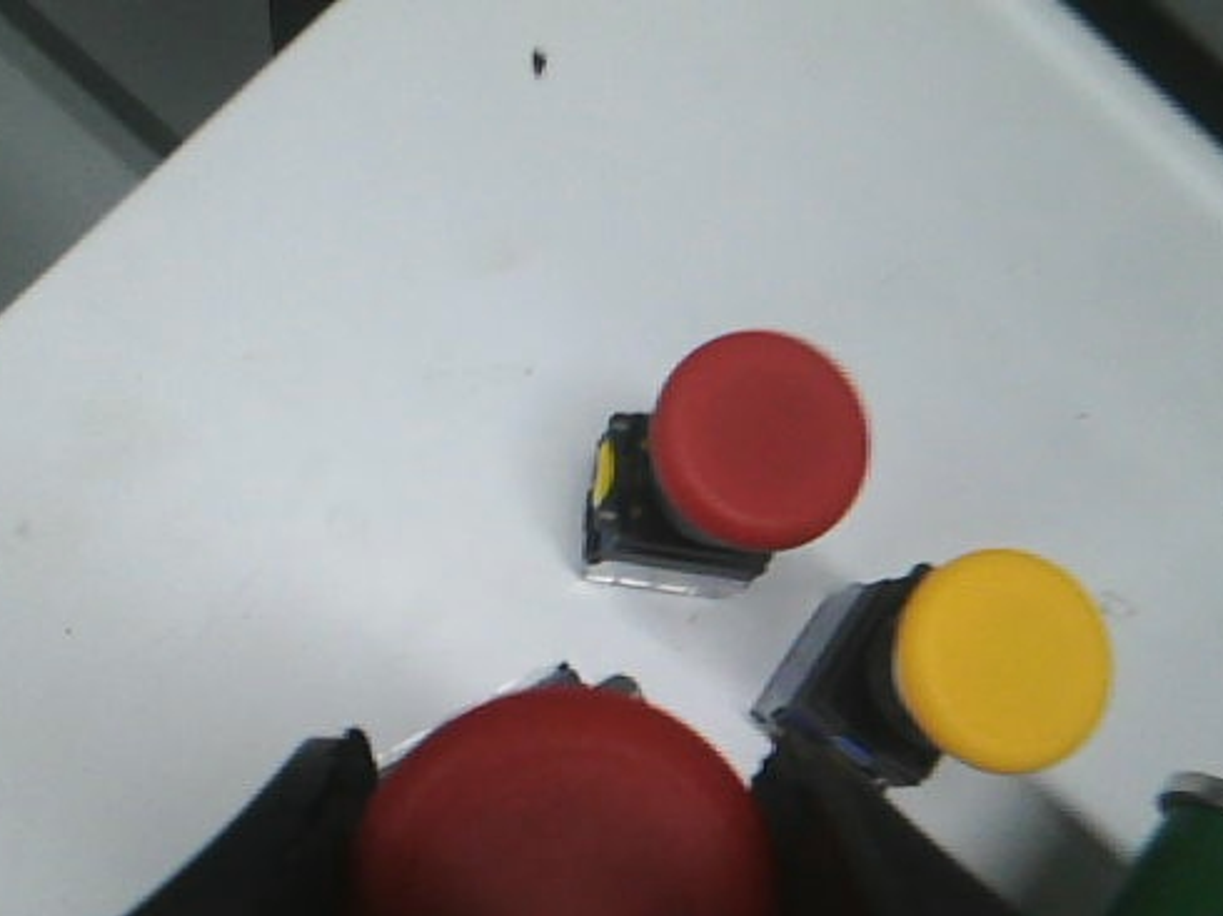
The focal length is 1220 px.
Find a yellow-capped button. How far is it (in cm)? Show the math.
Location: (1002, 647)
Opposite edges: (1003, 550), (1003, 772)
Size in the image = 772 − 550 = 222 px
Physical size ≈ 3.8 cm
Distance from the camera = focal length × physical size / size in the image = 1220 × 3.8 / 222 = 20.9 cm
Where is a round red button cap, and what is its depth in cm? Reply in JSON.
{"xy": [565, 909], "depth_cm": 10.5}
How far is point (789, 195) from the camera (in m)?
0.302
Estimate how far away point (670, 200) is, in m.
0.296
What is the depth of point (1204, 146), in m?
0.326
